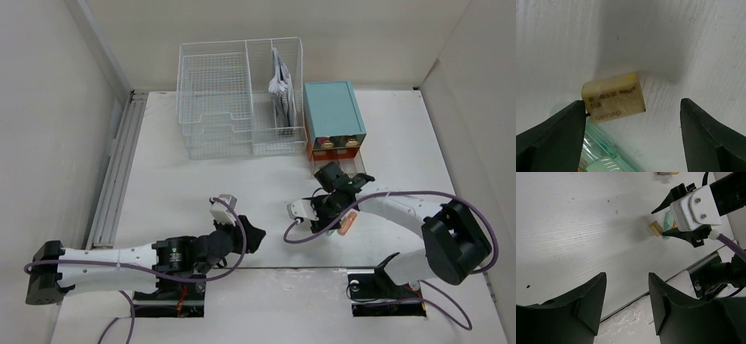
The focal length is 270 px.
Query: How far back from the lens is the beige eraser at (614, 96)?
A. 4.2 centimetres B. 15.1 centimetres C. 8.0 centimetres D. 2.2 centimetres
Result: B
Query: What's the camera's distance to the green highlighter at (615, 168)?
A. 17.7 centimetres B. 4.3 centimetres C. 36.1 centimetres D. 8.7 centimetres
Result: A
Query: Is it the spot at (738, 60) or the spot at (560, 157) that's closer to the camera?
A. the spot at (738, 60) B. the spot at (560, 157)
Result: B
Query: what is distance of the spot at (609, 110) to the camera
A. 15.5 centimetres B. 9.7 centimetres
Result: A
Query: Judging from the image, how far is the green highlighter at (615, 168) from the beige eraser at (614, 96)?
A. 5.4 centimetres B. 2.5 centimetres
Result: A
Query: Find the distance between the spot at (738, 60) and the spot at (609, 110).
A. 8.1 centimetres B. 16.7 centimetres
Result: A
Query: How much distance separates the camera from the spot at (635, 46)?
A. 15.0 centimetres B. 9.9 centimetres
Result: A
